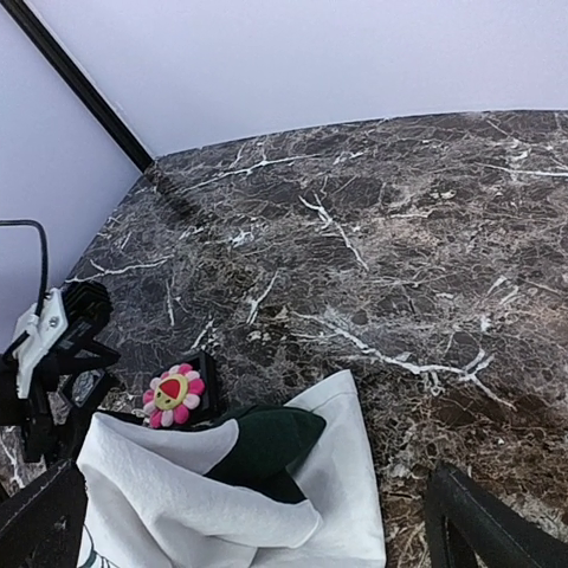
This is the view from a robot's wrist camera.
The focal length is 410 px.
From the wrist cam's point of view, where is the garment at (x=156, y=515) relative to the gripper's aim, horizontally and vertically? [centimeters] 4.9 centimeters to the left / 8.9 centimeters down
Camera view: the pink petal at (x=180, y=413) left or right of the gripper? Left
I need the approach-axis distance from the fingertips to the pink petal at (x=180, y=413). [centimeters] 20.9 centimeters
